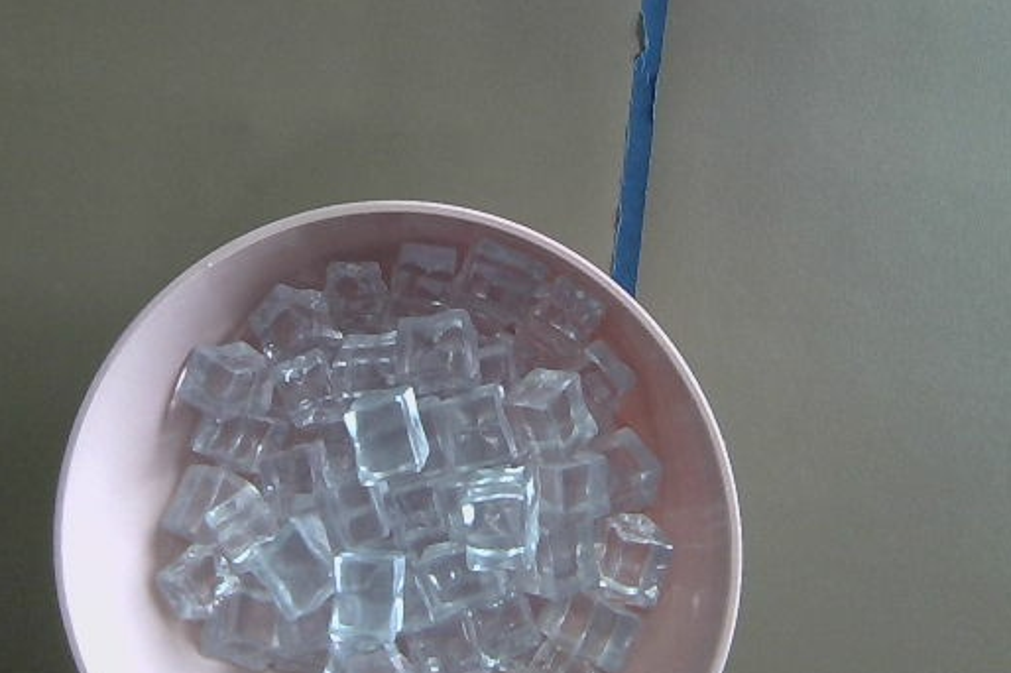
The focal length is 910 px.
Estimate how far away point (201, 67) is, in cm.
37.1
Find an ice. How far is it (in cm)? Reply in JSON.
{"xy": [390, 441], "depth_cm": 29.0}
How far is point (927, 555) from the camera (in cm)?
35.3
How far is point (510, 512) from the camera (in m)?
0.304
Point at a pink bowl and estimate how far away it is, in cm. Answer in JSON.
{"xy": [126, 445], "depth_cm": 29.8}
